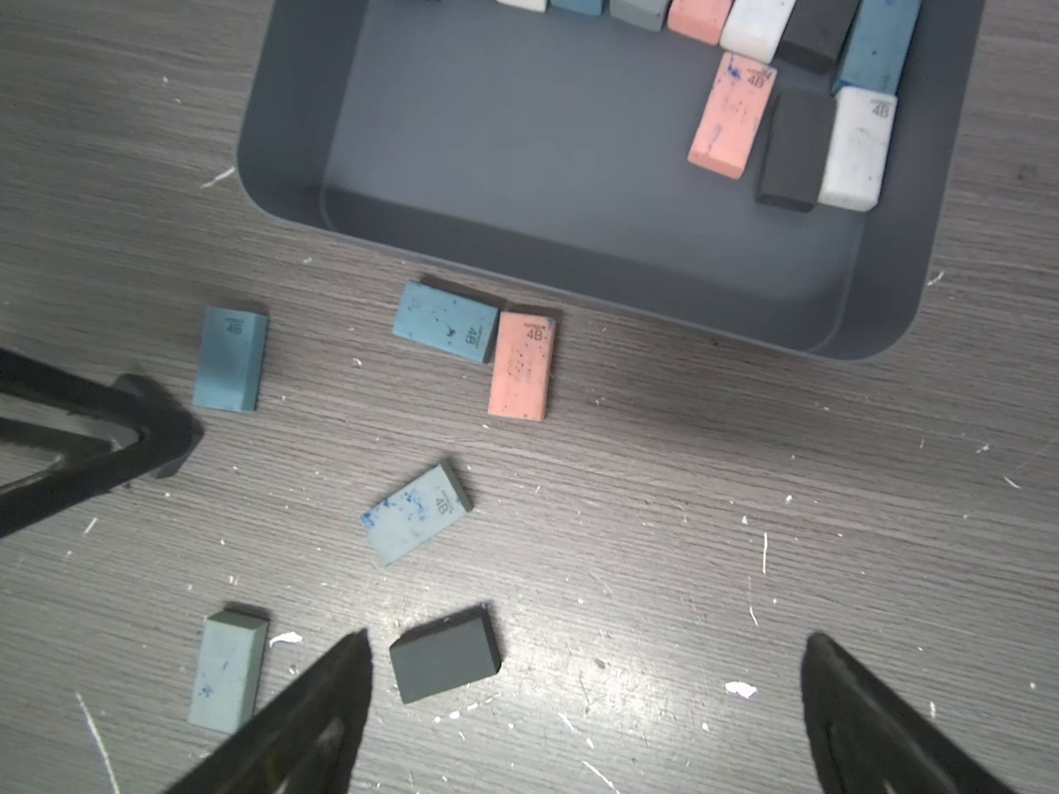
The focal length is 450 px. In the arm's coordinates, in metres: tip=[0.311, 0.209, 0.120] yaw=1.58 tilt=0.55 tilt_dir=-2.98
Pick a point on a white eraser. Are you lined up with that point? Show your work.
White eraser: pixel (865, 108)
Going straight down, the gripper lands at: (620, 539)
Error right in the image ≈ 0.107 m
Error up in the image ≈ 0.176 m
Image right, in the arm's axes = (cos(yaw), sin(yaw)) = (cos(1.58), sin(1.58)) = (-0.009, 1.000)
Image up, in the arm's axes = (-sin(yaw), cos(yaw)) = (-1.000, -0.009)
Move = error right × image right + error up × image up = 0.107 × (-0.009, 1.000) + 0.176 × (-1.000, -0.009) = (-0.177, 0.105) m
New position = tip + move = (0.311, 0.209) + (-0.177, 0.105) = (0.134, 0.314) m
Length of the move = √((-0.177)² + 0.105²) = 0.206 m
Lined up (within 0.02 m)? 0.206 ≥ 0.02, so no
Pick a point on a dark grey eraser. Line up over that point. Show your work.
Dark grey eraser: pixel (799, 139)
Going straight down, the gripper lands at: (620, 539)
Error right in the image ≈ 0.079 m
Error up in the image ≈ 0.164 m
Image right, in the arm's axes = (cos(yaw), sin(yaw)) = (cos(1.58), sin(1.58)) = (-0.009, 1.000)
Image up, in the arm's axes = (-sin(yaw), cos(yaw)) = (-1.000, -0.009)
Move = error right × image right + error up × image up = 0.079 × (-0.009, 1.000) + 0.164 × (-1.000, -0.009) = (-0.165, 0.078) m
New position = tip + move = (0.311, 0.209) + (-0.165, 0.078) = (0.146, 0.287) m
Length of the move = √((-0.165)² + 0.078²) = 0.183 m
Already lined up (within 0.02 m)? 0.183 ≥ 0.02, so no
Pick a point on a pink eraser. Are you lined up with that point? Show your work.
Pink eraser: pixel (746, 78)
Going straight down, the gripper lands at: (620, 539)
Error right in the image ≈ 0.056 m
Error up in the image ≈ 0.189 m
Image right, in the arm's axes = (cos(yaw), sin(yaw)) = (cos(1.58), sin(1.58)) = (-0.009, 1.000)
Image up, in the arm's axes = (-sin(yaw), cos(yaw)) = (-1.000, -0.009)
Move = error right × image right + error up × image up = 0.056 × (-0.009, 1.000) + 0.189 × (-1.000, -0.009) = (-0.190, 0.054) m
New position = tip + move = (0.311, 0.209) + (-0.190, 0.054) = (0.121, 0.263) m
Length of the move = √((-0.190)² + 0.054²) = 0.198 m
Lined up (within 0.02 m)? 0.198 ≥ 0.02, so no
